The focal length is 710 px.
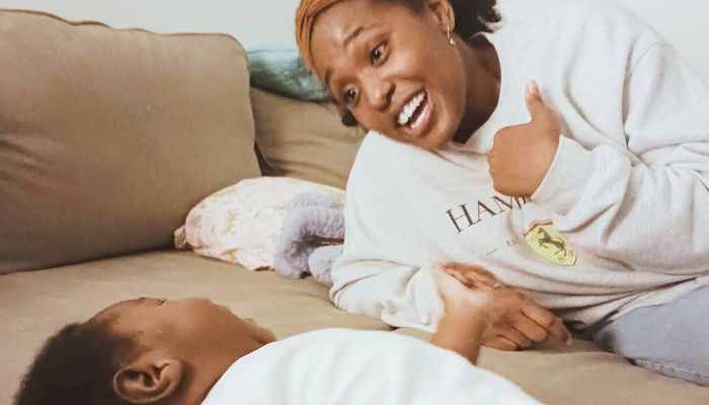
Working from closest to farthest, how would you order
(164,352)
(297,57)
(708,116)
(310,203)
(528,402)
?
1. (528,402)
2. (164,352)
3. (708,116)
4. (310,203)
5. (297,57)

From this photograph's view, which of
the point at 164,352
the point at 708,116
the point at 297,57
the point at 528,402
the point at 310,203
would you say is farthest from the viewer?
the point at 297,57

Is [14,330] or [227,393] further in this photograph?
[14,330]

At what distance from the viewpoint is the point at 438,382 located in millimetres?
546

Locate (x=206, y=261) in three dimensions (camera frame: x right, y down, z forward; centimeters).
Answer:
(-24, 10, 117)

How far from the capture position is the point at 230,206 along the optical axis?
3.97 feet

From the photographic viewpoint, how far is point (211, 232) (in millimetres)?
1186

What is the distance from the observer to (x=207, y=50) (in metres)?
1.37

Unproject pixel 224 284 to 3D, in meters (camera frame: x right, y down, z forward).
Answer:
(-0.19, 0.12, 1.03)

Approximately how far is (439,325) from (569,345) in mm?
198

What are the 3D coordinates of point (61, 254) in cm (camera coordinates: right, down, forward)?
(-45, 8, 108)

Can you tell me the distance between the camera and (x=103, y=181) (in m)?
1.10

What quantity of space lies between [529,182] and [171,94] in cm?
72

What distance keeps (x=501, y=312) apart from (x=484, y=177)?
0.19 metres

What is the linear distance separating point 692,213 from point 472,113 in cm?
30

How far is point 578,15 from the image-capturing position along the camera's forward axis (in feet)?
2.78

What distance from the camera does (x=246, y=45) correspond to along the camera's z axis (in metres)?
1.70

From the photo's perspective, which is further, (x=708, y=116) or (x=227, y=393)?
(x=708, y=116)

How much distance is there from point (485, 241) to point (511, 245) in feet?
0.10

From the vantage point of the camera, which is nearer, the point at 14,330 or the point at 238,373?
the point at 238,373

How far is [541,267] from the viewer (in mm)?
835

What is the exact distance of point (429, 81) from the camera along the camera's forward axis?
0.82 meters

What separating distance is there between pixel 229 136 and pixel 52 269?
406mm
